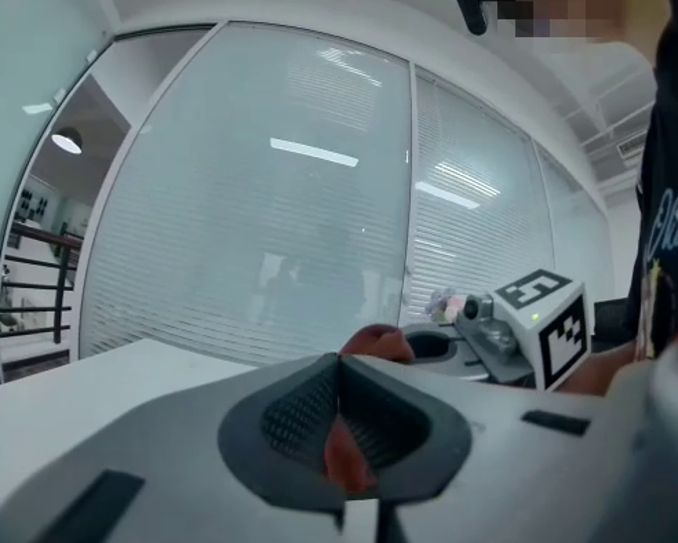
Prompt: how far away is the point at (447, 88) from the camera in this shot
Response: 0.837 metres

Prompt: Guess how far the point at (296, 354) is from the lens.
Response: 0.601 metres

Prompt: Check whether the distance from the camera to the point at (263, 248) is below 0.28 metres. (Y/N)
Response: N

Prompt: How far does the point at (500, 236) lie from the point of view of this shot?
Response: 0.797 metres

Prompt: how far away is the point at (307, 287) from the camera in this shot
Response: 0.619 metres

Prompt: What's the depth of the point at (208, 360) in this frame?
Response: 0.501 metres

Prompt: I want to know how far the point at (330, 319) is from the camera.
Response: 0.626 metres

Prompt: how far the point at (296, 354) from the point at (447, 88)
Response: 1.491 metres

